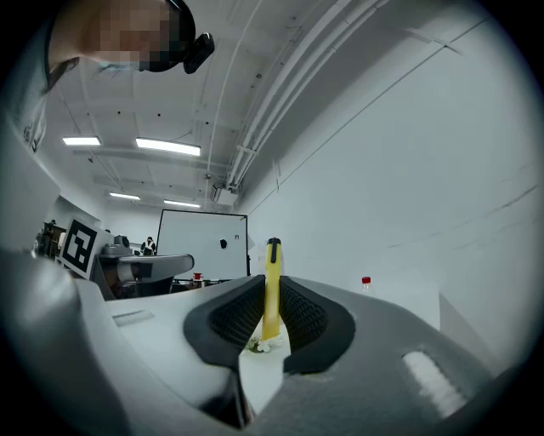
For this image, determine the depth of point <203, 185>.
Depth: 3.680 m.
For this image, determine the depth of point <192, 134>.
Depth: 2.198 m.
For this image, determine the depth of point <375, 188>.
Depth: 0.732 m.
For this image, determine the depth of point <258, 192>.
Depth: 2.601 m.
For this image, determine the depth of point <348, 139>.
Depth: 0.921 m.
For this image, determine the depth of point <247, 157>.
Depth: 2.048 m.
